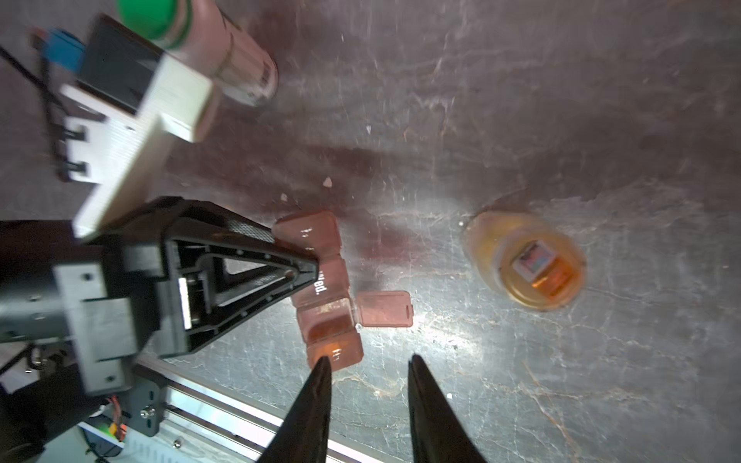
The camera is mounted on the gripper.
How distant is the containers seen at x=324, y=293 from the gripper fingertips, in inches? Return JSON.
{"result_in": 3.4}
What translation of the gripper, in its own frame, lands the fingertips on the white green-capped bottle seen at x=200, y=44, in inches? Return JSON. Count right and down and forward as positive.
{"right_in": -4.2, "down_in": -4.3, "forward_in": 5.6}
